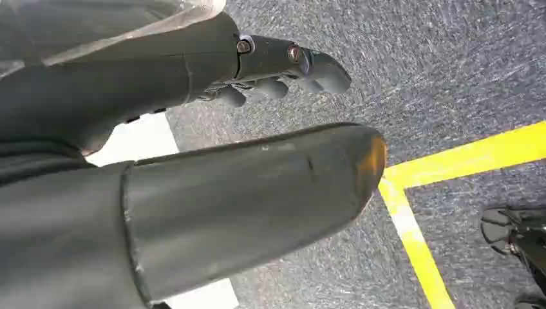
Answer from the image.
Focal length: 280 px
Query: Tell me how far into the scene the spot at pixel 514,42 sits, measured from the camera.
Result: 431 mm.
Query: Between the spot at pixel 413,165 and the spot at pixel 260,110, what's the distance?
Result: 504 mm.
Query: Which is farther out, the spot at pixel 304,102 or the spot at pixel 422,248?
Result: The spot at pixel 304,102.
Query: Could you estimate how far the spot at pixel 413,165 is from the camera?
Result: 617 mm.
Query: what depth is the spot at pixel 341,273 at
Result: 867 mm.
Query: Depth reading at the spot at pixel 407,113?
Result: 594 mm.
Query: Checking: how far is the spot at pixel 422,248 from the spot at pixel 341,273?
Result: 292 mm.
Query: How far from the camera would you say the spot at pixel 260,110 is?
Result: 933 mm.
